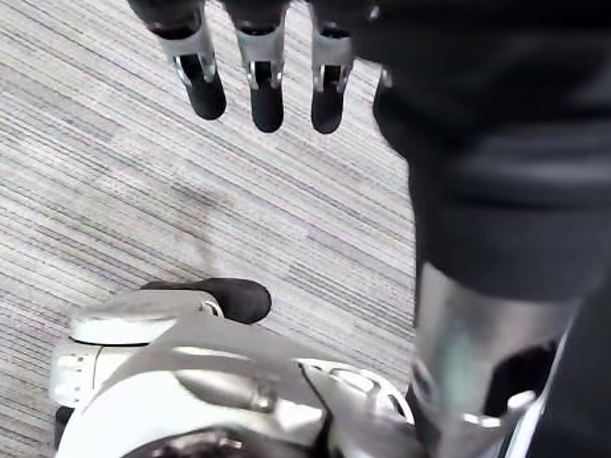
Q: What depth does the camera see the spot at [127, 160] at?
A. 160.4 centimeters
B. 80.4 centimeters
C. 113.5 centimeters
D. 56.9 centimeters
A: D
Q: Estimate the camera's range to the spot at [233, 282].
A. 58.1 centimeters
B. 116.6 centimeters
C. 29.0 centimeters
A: A
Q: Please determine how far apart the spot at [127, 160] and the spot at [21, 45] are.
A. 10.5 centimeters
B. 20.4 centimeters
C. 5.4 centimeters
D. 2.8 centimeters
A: B
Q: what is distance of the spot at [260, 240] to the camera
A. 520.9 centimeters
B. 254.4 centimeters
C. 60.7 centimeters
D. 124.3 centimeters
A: C
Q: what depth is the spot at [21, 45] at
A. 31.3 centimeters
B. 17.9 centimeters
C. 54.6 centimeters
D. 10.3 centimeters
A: C
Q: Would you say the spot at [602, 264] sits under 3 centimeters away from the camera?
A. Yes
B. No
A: B
